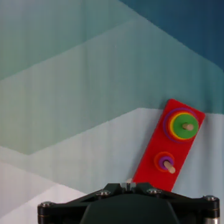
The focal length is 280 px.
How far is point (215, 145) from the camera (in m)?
0.433
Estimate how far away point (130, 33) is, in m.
0.417
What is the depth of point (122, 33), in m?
0.416
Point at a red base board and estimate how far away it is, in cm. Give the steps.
Location: (151, 163)
Opposite edges: (150, 139), (186, 155)
Span in the image = √((186 - 150)² + (155 - 139)²) = 39 px
Real span ≈ 5.8 cm
Depth = focal length · real span / span in the image = 280 · 5.8 / 39 = 41.6 cm
